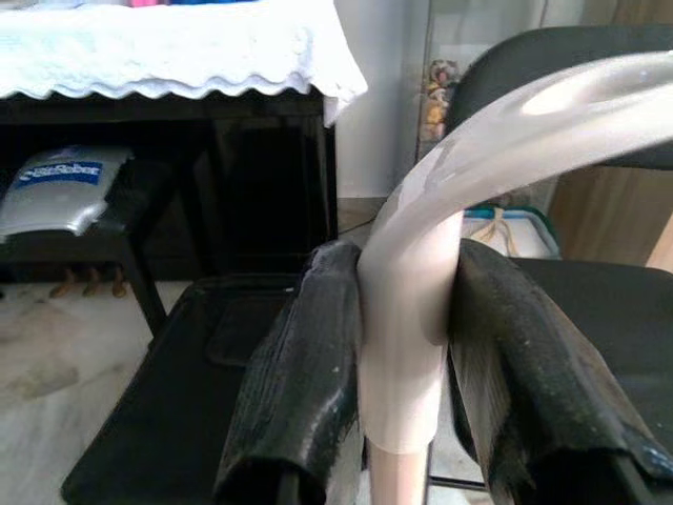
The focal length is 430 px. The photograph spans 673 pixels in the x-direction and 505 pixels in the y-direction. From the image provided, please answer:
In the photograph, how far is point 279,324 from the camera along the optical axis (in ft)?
0.229

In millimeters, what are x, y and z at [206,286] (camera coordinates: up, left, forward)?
(-85, 280, 907)

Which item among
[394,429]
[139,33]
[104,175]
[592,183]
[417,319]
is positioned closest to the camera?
[417,319]

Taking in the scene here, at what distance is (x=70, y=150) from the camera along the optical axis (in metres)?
0.782

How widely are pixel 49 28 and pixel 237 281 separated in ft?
1.726

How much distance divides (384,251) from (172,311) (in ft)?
2.813

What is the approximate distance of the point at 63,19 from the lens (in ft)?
1.913

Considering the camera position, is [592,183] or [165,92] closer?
[165,92]

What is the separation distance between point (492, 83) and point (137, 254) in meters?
0.634

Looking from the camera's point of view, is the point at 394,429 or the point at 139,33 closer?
the point at 394,429

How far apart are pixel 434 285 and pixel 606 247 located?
120.0 cm

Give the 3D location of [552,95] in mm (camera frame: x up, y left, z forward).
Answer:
(23, -33, 65)

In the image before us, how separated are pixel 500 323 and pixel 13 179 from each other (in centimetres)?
92.7

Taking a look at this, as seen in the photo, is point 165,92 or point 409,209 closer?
point 409,209

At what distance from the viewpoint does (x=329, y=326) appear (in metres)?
0.064

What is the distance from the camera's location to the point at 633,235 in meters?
0.982

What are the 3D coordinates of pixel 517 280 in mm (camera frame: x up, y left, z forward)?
(-6, -31, 73)

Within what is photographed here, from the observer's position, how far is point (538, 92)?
6.7 cm

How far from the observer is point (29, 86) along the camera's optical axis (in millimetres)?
623

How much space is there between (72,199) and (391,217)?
2.551 ft

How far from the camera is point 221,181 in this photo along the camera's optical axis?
0.945m

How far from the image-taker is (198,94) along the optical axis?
624 millimetres

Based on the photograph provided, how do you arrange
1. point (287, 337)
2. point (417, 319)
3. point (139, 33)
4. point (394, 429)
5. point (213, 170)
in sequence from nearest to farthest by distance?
point (287, 337) < point (417, 319) < point (394, 429) < point (139, 33) < point (213, 170)
